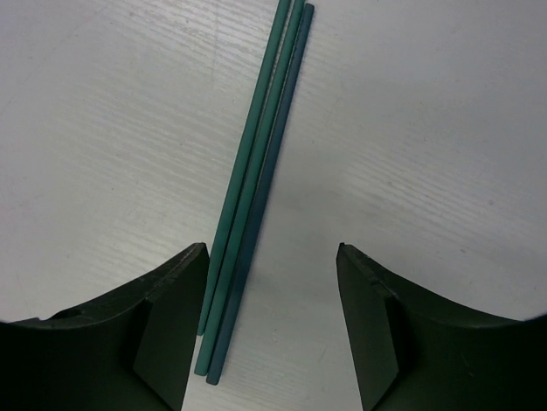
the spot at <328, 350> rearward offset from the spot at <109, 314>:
0.102 m.
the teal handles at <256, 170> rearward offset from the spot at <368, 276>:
0.057 m.
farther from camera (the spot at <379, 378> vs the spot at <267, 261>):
The spot at <267, 261>.
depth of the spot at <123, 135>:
0.160 m.
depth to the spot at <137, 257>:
0.170 m.
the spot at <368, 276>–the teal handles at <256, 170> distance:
0.077 m.
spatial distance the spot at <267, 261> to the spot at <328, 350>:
0.057 m.
